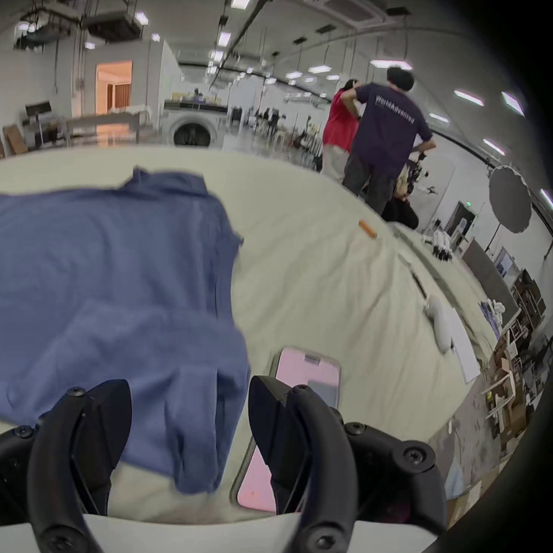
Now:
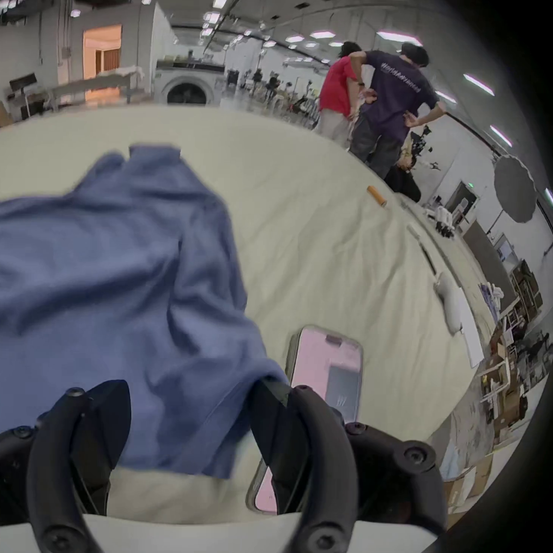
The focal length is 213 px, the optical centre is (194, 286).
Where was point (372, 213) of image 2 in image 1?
[361, 246]
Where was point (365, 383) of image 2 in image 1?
[343, 400]
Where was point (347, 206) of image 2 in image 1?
[335, 240]
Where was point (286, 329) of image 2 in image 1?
[268, 349]
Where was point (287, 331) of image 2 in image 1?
[269, 351]
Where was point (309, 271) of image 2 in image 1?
[292, 300]
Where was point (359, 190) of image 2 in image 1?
[350, 224]
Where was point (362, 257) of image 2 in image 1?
[345, 286]
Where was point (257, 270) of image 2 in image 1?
[245, 299]
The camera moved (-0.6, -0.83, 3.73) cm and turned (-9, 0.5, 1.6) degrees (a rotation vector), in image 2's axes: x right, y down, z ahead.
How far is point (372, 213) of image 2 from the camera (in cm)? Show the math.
Match in image 1: (361, 246)
Lens distortion: too large to triangulate
Depth ≈ 35.1 cm
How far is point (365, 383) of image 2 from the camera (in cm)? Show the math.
Match in image 1: (343, 400)
Lens distortion: too large to triangulate
Depth ≈ 15.4 cm
